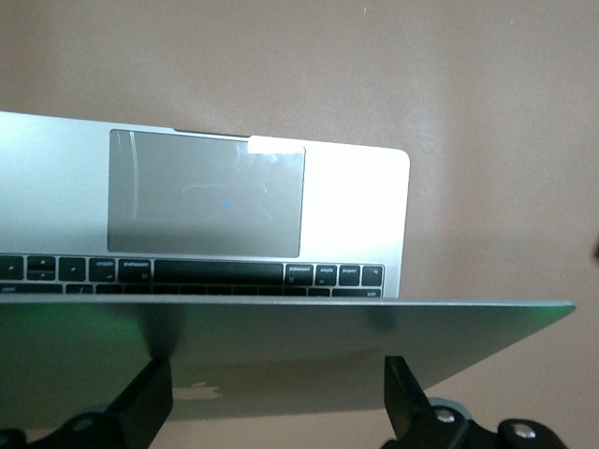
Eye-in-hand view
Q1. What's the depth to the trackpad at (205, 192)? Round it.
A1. 0.26 metres

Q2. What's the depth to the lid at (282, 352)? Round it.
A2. 0.16 metres

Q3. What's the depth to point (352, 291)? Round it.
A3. 0.29 metres

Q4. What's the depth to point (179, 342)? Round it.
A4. 0.14 metres

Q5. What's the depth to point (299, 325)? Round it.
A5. 0.13 metres

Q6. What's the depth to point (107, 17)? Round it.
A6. 0.24 metres

